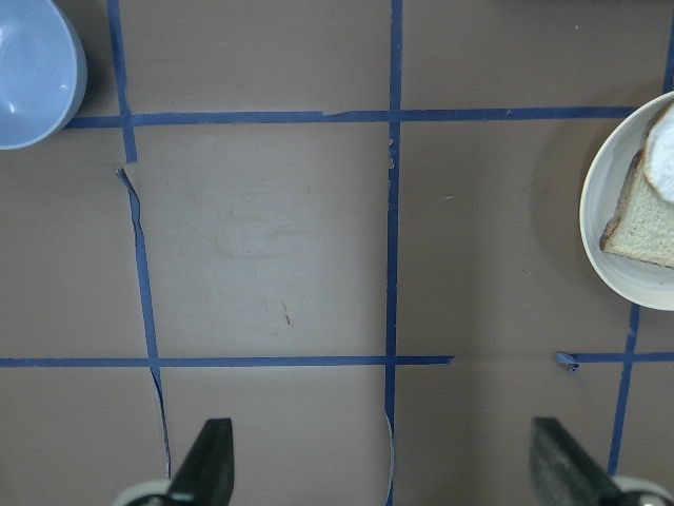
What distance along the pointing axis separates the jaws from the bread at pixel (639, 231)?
approx. 28.8 centimeters
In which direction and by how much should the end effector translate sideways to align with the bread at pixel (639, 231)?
right by 25.6 centimeters
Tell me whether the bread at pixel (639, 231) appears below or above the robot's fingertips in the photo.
above
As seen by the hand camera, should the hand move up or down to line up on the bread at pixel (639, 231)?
up
